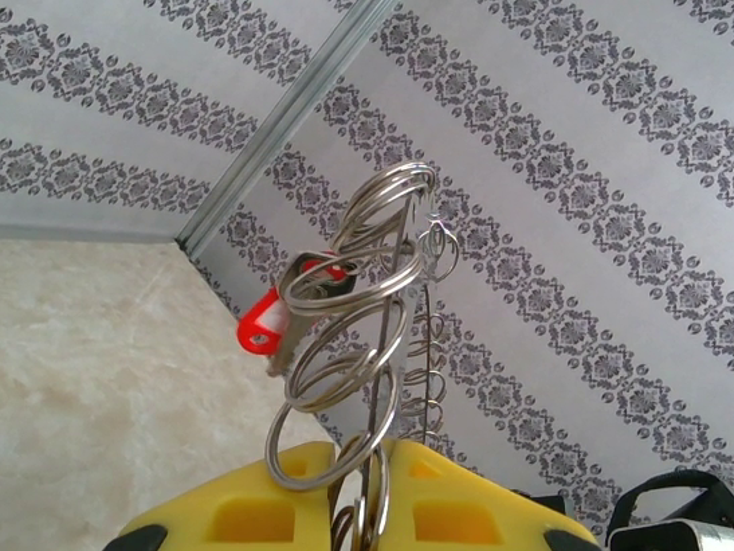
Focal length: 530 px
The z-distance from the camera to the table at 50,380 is 19 in.
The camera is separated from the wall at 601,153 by 27 in.
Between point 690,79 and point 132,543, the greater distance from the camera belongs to point 690,79.
